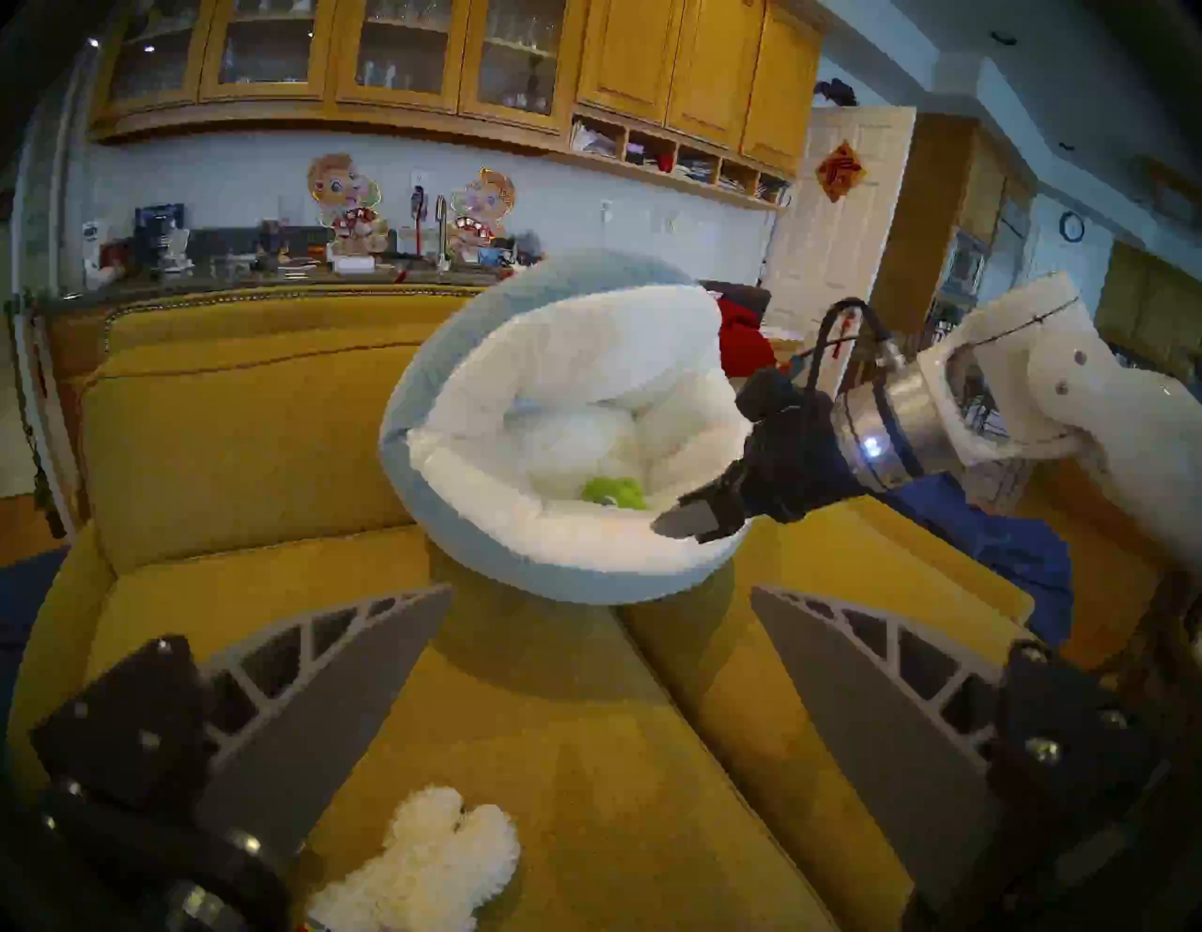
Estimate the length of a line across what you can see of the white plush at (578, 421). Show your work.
Actual size: about 24.3 cm
Opposite edges: (578, 296), (578, 567)
Size in the image = 567 - 296 = 271 px
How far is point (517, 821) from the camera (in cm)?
30.5
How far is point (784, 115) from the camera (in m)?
2.011
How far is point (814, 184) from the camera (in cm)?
240.9
